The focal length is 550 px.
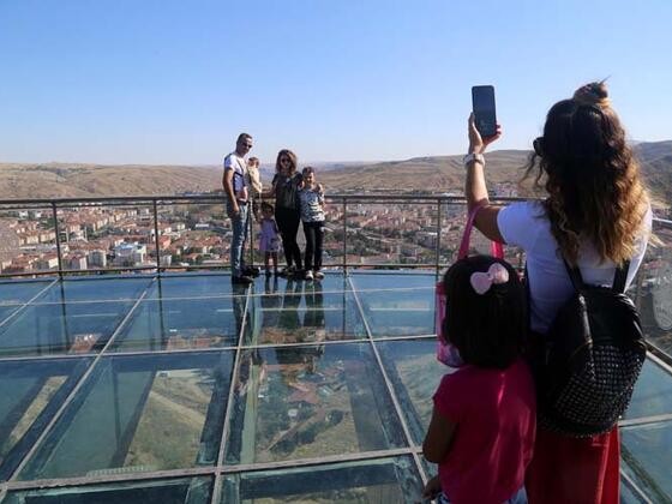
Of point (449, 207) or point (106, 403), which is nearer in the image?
point (106, 403)

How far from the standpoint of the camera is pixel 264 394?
376 cm

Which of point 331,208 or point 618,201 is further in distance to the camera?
point 331,208

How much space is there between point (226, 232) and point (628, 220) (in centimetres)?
603

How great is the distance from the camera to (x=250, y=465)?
2.88 metres

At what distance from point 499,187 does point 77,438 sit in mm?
4362

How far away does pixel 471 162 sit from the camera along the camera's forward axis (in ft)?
5.81

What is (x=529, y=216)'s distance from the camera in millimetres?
1464

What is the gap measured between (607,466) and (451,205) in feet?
17.7

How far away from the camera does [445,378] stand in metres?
1.44

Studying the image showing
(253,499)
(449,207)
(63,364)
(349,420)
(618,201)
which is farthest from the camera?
(449,207)

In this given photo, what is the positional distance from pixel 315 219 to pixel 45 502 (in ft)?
14.3

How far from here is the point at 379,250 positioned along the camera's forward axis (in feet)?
24.3

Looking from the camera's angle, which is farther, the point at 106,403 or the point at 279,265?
the point at 279,265

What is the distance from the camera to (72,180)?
21.9m

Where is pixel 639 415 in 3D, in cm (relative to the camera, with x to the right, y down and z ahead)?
(191, 103, 342)

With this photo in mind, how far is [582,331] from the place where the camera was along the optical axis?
1366 millimetres

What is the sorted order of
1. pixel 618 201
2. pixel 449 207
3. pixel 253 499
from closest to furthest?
pixel 618 201 < pixel 253 499 < pixel 449 207

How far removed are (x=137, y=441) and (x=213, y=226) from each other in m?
4.09

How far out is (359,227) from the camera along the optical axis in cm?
722

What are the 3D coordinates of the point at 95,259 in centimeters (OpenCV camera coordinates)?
(-315, 10, 716)

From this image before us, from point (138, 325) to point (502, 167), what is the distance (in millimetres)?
4604

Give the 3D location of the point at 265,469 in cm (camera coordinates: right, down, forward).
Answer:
(-37, 113, 284)
